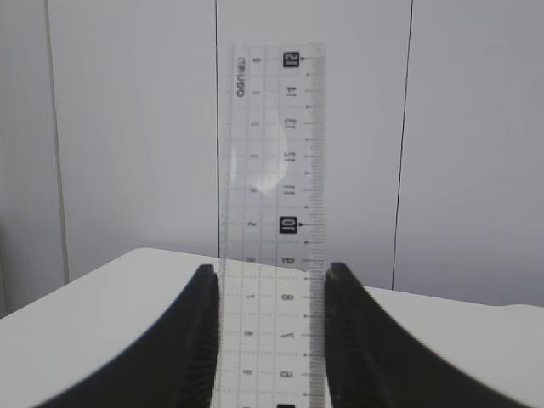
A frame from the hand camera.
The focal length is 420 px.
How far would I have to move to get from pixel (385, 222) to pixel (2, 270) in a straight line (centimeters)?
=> 111.1 cm
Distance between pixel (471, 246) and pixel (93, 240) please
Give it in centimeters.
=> 90.3 cm
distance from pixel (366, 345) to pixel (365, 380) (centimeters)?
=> 0.9 cm
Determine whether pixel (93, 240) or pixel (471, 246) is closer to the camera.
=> pixel (471, 246)
